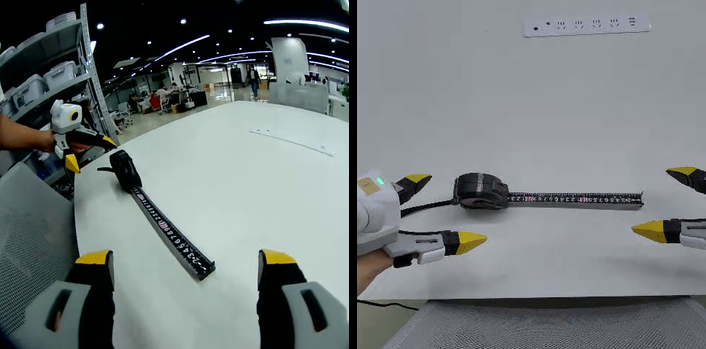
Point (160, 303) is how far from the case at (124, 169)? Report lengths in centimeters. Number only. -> 26.1
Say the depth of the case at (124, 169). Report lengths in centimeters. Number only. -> 32.0
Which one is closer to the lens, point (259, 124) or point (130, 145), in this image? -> point (259, 124)
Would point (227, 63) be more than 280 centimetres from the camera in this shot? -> yep
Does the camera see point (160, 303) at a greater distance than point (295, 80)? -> nope
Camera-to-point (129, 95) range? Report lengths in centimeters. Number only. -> 571.9
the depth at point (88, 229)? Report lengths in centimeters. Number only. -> 27.1
